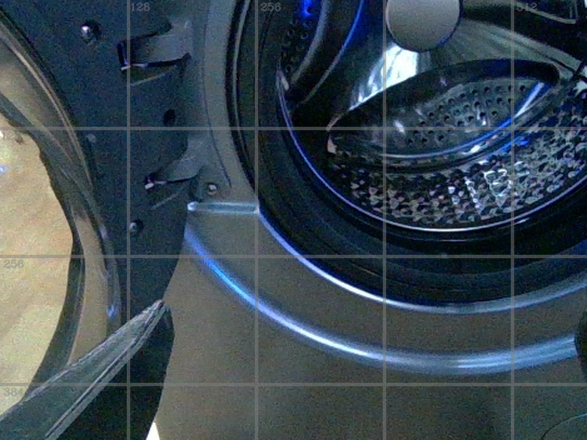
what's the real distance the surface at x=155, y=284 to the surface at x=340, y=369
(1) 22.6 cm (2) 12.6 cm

(1)

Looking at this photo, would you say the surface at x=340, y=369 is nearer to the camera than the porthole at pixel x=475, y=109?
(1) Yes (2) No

(1)

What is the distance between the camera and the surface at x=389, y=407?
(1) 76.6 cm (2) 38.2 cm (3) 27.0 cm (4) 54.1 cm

(4)

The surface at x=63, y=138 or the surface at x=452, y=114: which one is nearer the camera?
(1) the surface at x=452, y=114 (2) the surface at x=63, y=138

(2)

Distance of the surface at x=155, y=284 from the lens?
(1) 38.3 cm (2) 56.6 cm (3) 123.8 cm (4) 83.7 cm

(1)

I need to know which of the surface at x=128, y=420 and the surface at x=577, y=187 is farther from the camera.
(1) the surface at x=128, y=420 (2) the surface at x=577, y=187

(2)

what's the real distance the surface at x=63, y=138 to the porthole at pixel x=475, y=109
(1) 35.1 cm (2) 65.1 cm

(2)

